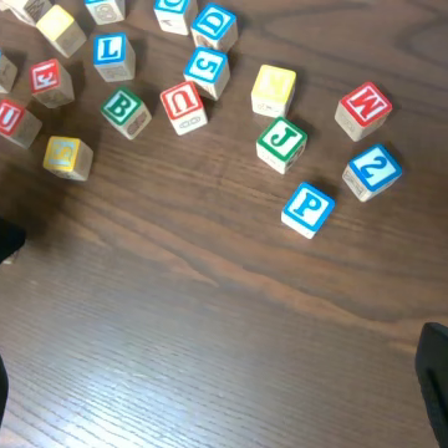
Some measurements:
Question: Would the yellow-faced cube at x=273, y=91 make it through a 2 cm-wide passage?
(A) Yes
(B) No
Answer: B

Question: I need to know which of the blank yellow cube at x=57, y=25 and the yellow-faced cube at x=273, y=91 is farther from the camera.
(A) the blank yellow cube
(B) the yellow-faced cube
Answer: A

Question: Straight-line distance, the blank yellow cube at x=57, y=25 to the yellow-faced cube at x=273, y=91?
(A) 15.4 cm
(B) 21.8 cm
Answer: B

